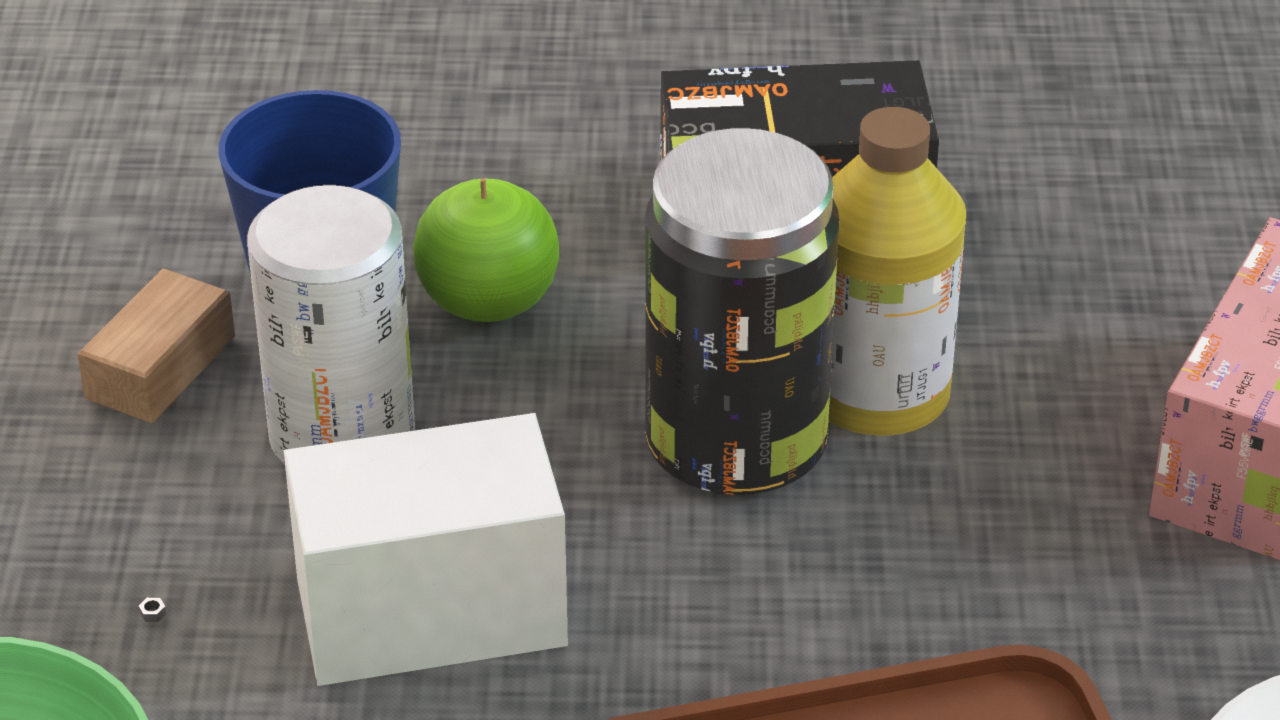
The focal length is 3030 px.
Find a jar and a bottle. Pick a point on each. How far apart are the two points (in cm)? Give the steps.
Jar: at (739, 310), depth ≈ 126.9 cm
Bottle: at (894, 280), depth ≈ 131.6 cm
Difference in the image plane ≈ 7.0 cm
Depth difference = 131.6 - 126.9 = 4.7 cm
Distance = √(difference in the image plane² + depth difference²) = √(7.0² + 4.7²) = 8.4 cm
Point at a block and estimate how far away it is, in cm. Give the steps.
Pixel: (156, 345)
Edge pixels: (100, 403), (216, 287)
Span in pixels = √((216 - 100)² + (403 - 287)²) = 164 px
Physical span ≈ 7.6 cm
Distance = focal length × physical span / span in pixels = 3030 × 7.6 / 164 = 140.4 cm
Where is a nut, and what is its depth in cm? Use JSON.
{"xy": [152, 605], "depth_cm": 129.3}
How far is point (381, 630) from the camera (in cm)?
124.6
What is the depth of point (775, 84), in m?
1.452
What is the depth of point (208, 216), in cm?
149.8
